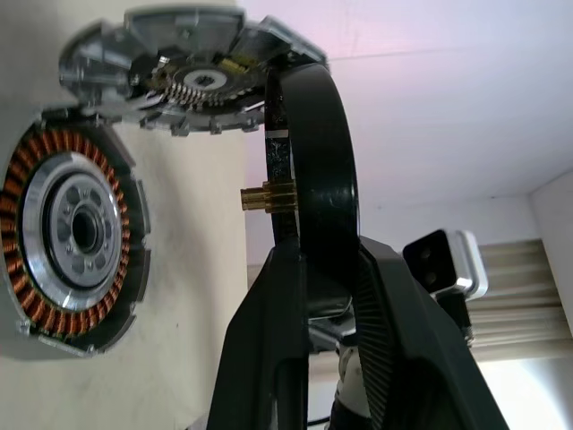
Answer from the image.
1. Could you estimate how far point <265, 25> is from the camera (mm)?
91 millimeters
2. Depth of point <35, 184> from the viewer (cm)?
12 centimeters
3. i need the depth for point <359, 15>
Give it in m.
0.70 meters
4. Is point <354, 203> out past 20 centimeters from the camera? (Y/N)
N
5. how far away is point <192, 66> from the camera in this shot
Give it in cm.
10 centimeters
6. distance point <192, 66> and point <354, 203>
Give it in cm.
6 centimeters
